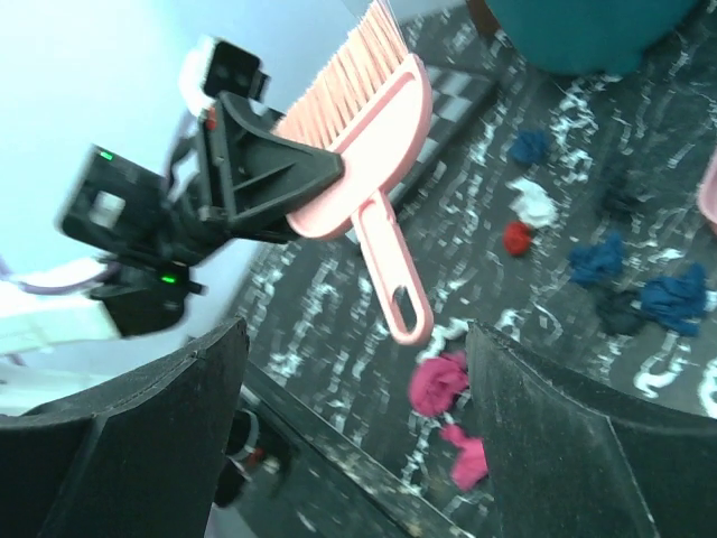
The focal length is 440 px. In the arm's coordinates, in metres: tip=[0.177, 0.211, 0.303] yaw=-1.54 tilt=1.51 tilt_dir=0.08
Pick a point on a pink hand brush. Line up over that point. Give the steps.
Pink hand brush: pixel (364, 111)
Going straight down, the gripper lands at: (608, 473)
Error right in the image ≈ -0.003 m
Error up in the image ≈ 0.139 m
Image right, in the arm's axes = (cos(yaw), sin(yaw)) = (cos(-1.54), sin(-1.54)) = (0.031, -1.000)
Image up, in the arm's axes = (-sin(yaw), cos(yaw)) = (1.000, 0.031)
Move = error right × image right + error up × image up = -0.003 × (0.031, -1.000) + 0.139 × (1.000, 0.031) = (0.139, 0.007) m
New position = tip + move = (0.177, 0.211) + (0.139, 0.007) = (0.316, 0.218) m
Distance to move = √(0.139² + 0.007²) = 0.139 m
Lined up already (within 0.02 m)? 0.139 ≥ 0.02, so no
